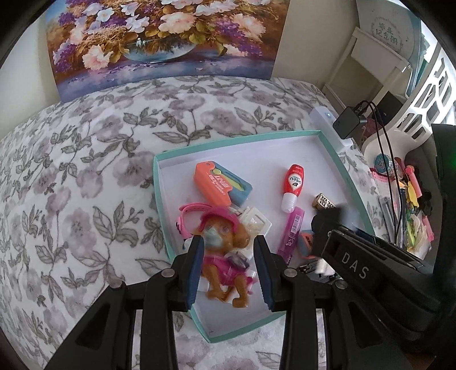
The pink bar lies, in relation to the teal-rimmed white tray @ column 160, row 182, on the right side of it in the image.
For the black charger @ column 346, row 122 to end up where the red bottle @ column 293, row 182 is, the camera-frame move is 0.144 m left, 0.126 m down and 0.031 m back.
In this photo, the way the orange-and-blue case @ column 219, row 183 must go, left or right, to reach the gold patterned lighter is right.
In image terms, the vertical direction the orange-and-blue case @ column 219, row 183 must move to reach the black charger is up.
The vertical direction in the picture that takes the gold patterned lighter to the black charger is up.
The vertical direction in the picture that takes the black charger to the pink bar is down.
